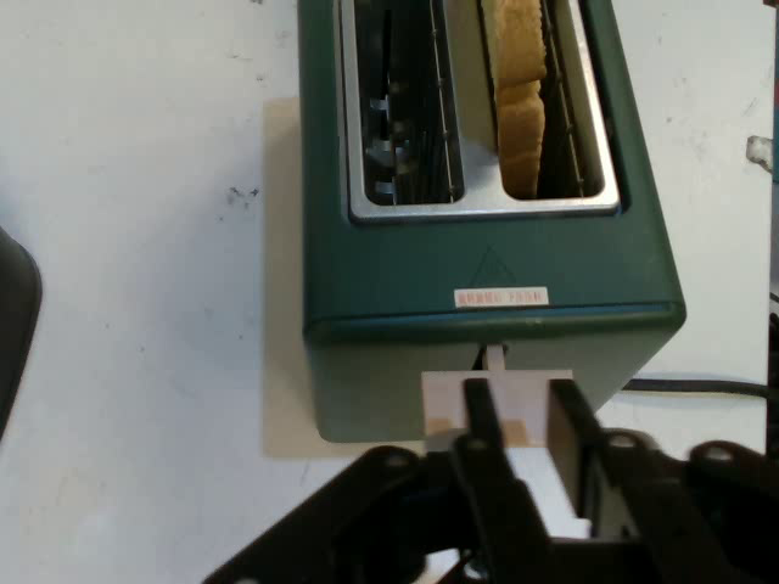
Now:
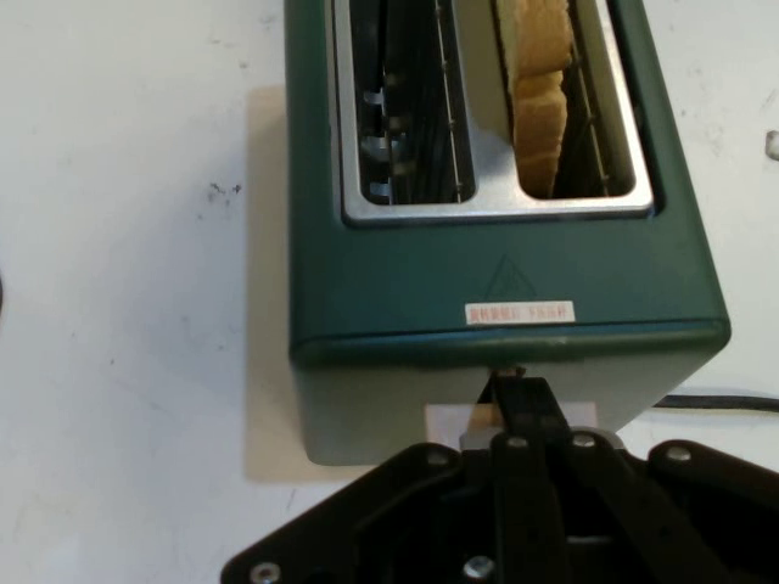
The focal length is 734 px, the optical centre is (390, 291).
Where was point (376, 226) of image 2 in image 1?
[378, 223]
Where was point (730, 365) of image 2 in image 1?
[710, 353]
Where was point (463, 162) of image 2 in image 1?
[455, 167]
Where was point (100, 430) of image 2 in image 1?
[132, 411]
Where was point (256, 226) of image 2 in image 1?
[272, 227]
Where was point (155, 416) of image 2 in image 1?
[181, 399]
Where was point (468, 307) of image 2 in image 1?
[456, 292]
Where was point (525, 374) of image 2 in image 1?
[508, 349]
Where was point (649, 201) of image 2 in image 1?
[616, 200]
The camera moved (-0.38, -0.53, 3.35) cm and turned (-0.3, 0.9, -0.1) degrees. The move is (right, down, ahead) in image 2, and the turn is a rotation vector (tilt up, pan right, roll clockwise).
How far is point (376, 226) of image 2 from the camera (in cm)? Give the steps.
Match in image 1: (378, 223)
Lens distortion: small
Corrected for the turn = (378, 223) rotated by (0.3, -0.9, 0.1) degrees = (367, 219)
Disparity in x = 367 - 376 = -9 px, too small to triangulate
Estimated depth: about 21.7 cm
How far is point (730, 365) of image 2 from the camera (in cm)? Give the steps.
Match in image 1: (710, 353)
Lens distortion: small
Corrected for the turn = (710, 353) rotated by (0.3, -0.9, 0.1) degrees = (696, 349)
Disparity in x = 696 - 730 = -34 px
Pixels from centre = 696 - 390 = 306 px
Depth = (focal length * move right - pixels from centre * move ahead) / disparity = (734 * (-0.38) - 306 * 3.35) / (-34) = (-278.92 - 1025.1) / (-34) = -1304.02 / (-34) = 38.4 cm
